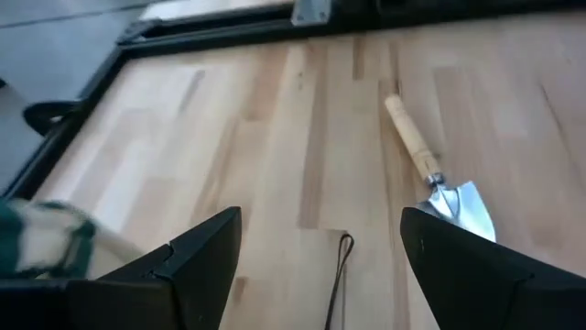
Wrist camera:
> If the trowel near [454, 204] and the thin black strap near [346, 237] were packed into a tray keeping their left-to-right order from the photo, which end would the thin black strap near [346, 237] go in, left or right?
Left.
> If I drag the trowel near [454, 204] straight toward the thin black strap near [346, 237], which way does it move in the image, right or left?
Left.
